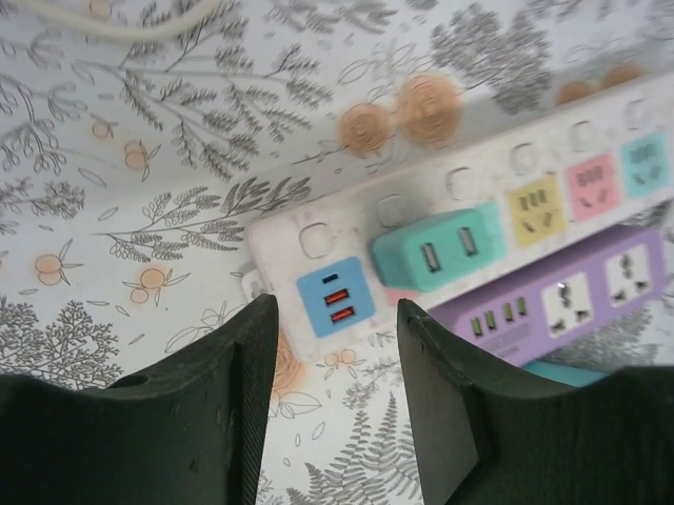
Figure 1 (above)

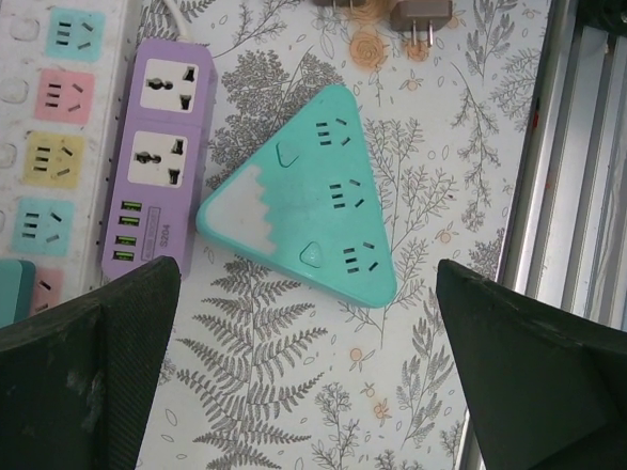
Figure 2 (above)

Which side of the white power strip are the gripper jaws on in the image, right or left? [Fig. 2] Right
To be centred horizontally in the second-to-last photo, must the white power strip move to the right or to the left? Left
